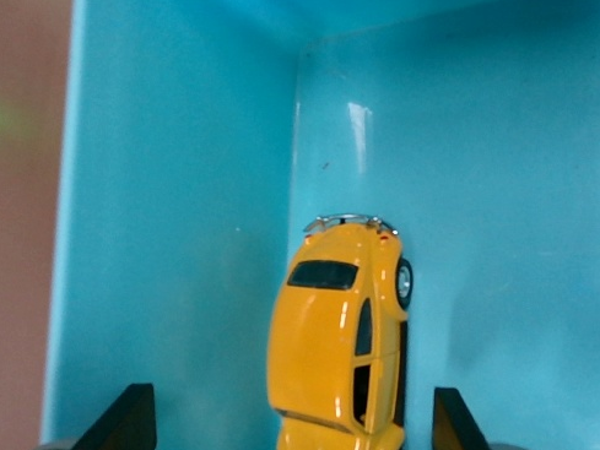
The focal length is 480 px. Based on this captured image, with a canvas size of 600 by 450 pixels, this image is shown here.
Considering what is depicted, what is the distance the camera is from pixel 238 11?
0.607 feet

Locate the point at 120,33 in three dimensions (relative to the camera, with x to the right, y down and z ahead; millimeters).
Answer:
(-53, -57, 144)

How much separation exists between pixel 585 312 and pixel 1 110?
40.8 cm

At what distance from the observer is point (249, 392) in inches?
7.62

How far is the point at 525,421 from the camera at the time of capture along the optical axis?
155mm

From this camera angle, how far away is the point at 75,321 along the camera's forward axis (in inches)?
5.31

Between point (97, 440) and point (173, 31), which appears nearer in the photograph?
point (97, 440)

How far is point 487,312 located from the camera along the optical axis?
16.4 cm

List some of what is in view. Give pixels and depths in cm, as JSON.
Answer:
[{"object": "yellow beetle car", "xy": [339, 366], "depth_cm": 15.7}, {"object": "bin", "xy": [168, 174], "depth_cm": 16.0}]

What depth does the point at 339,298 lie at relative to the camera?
160 mm

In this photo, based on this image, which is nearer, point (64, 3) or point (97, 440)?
point (97, 440)

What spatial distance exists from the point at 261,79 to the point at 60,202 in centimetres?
9.7

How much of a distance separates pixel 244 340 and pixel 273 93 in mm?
103

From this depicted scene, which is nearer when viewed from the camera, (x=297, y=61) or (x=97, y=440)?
(x=97, y=440)

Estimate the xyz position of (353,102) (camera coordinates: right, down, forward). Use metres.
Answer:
(0.023, -0.052, 0.201)

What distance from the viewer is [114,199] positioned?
144 millimetres

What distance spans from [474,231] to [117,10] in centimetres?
13.7

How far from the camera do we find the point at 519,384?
0.514ft
